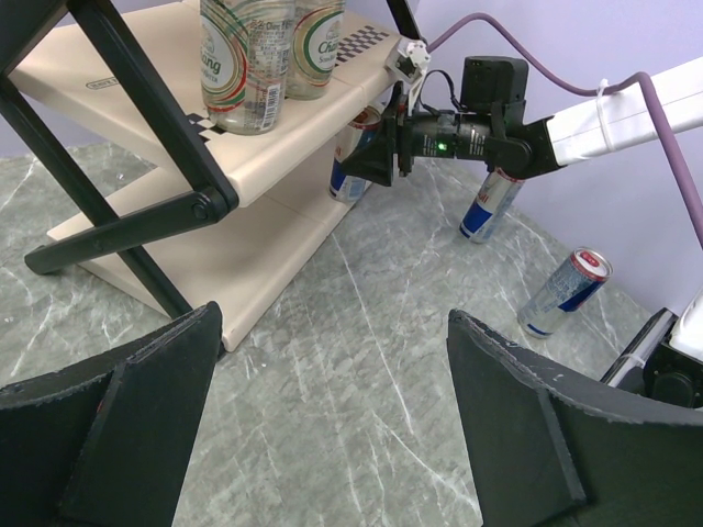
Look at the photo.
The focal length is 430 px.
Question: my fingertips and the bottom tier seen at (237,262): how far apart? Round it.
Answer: ~0.39 m

